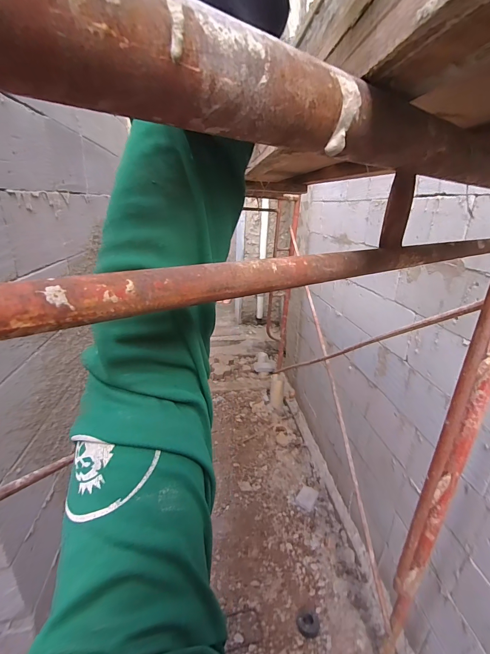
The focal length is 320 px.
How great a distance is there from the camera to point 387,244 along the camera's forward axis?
10.47 inches

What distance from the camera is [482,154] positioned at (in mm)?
299

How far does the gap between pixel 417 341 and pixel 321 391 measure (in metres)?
1.13

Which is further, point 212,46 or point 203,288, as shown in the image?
point 203,288

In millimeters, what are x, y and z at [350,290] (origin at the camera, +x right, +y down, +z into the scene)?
(580, -202, 1735)

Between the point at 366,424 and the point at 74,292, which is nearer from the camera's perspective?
the point at 74,292

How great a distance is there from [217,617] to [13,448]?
2.520 ft

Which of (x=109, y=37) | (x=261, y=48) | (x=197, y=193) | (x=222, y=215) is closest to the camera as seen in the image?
(x=109, y=37)

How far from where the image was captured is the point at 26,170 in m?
0.83

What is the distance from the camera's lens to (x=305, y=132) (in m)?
0.16

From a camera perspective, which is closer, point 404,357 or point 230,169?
point 230,169

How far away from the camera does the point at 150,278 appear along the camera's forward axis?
0.14 m

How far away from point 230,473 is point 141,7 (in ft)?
7.77

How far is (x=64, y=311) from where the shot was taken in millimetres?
115

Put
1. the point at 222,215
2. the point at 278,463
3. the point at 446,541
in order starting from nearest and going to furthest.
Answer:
the point at 222,215 < the point at 446,541 < the point at 278,463

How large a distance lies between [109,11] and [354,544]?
204.0 cm

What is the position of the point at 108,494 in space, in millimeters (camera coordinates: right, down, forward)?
(-69, 84, 160)

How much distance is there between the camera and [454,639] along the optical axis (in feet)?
3.33

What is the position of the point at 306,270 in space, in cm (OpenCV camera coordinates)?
(3.8, -3.5, 19.7)

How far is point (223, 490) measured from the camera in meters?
2.04

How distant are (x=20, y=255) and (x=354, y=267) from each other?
856 millimetres

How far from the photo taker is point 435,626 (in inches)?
43.26

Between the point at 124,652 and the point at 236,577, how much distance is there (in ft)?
5.55
